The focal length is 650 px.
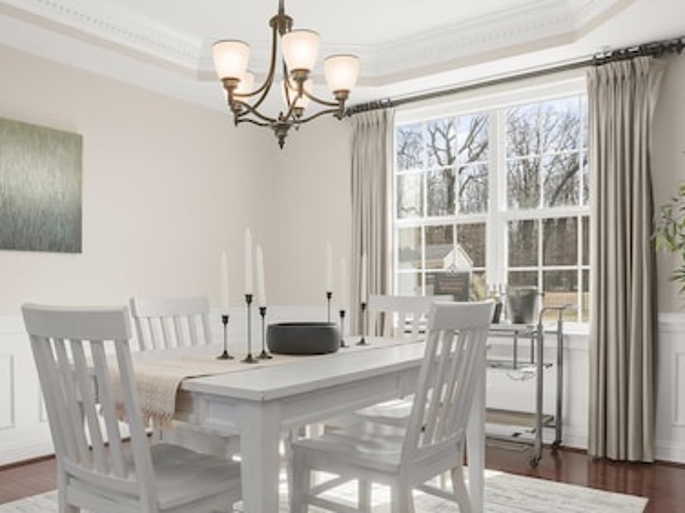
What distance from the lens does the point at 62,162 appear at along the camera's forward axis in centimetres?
392

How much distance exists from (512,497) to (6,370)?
2887 mm

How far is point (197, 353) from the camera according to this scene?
8.38 ft

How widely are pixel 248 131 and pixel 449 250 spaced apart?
1.94 meters

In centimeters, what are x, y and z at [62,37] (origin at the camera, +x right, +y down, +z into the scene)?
(-162, -127, 361)

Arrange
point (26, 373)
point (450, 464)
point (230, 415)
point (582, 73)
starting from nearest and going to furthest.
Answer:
1. point (230, 415)
2. point (450, 464)
3. point (26, 373)
4. point (582, 73)

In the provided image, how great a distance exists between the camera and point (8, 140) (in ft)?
11.9

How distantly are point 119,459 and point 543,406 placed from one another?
3.42 metres

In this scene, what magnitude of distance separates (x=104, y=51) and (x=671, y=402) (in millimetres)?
4030

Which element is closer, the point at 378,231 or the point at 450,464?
the point at 450,464

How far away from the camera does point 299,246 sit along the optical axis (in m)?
5.59

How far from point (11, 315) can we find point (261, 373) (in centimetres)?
234

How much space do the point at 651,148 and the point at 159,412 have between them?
3.48 metres

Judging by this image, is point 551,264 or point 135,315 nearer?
point 135,315

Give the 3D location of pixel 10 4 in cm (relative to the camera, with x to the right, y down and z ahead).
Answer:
(-177, -135, 329)

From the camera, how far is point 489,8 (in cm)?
414

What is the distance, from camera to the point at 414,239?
5.26 m

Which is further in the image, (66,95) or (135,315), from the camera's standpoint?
(66,95)

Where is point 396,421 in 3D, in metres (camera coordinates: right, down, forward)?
(0.22, 0.72, 2.87)

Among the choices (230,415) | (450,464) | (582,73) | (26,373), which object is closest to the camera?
(230,415)

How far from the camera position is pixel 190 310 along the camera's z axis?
10.3 feet

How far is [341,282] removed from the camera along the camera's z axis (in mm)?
5285

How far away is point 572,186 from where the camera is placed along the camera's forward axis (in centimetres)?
465
